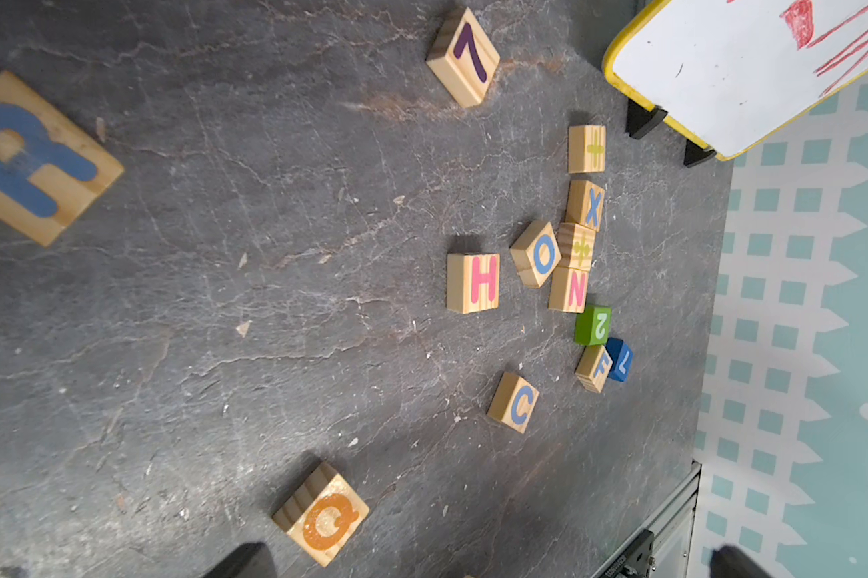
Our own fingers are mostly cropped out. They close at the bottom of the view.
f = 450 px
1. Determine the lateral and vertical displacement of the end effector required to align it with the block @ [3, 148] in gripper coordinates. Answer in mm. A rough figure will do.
Left 121 millimeters / up 73 millimeters.
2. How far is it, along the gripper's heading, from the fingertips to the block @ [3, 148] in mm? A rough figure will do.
56 millimeters.
